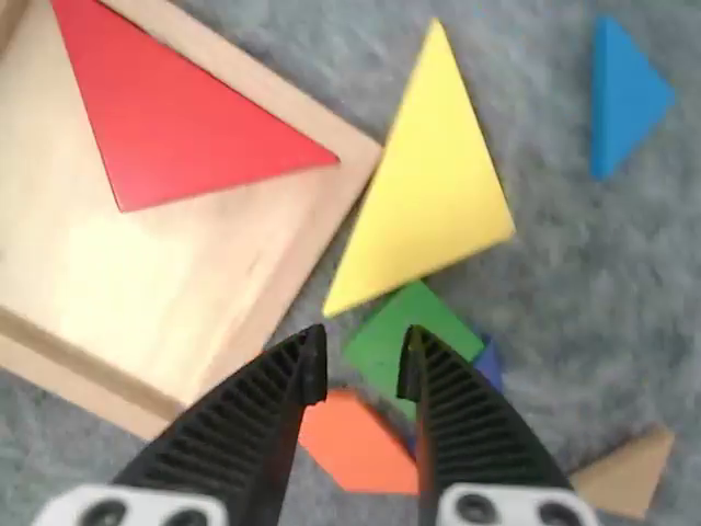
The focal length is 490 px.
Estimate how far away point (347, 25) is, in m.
0.156
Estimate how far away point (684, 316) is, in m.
0.176
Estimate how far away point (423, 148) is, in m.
0.155
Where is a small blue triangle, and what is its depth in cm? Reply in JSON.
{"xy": [624, 93], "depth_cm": 15.5}
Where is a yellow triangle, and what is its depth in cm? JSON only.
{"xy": [432, 209], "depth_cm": 15.7}
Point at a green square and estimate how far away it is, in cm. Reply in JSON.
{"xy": [438, 322], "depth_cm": 16.5}
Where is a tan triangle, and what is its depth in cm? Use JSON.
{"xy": [624, 477], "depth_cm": 17.9}
